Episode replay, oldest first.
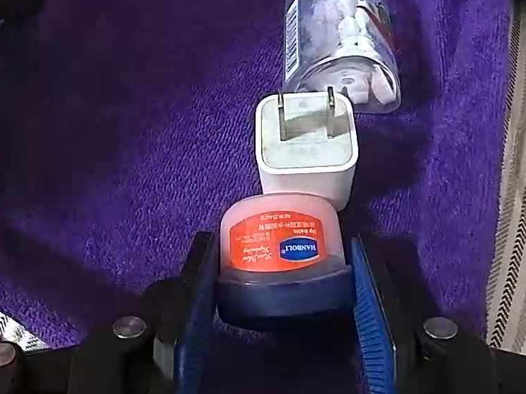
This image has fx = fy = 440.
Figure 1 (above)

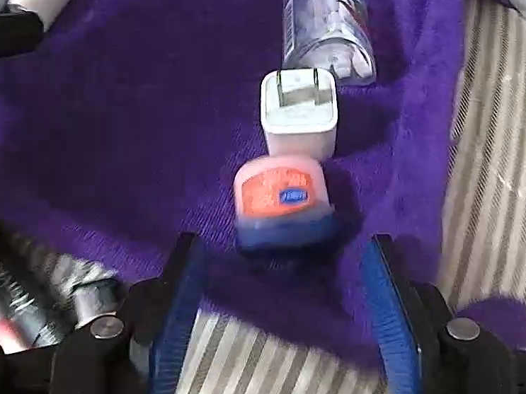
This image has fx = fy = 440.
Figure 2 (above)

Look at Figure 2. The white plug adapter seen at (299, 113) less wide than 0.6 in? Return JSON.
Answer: {"value": false}
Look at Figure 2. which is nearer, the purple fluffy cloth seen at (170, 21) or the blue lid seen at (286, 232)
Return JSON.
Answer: {"value": "blue lid"}
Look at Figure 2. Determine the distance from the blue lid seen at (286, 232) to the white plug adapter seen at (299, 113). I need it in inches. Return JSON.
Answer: {"value_in": 1.6}
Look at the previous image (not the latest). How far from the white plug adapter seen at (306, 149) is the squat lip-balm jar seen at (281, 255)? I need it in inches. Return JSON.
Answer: {"value_in": 1.1}
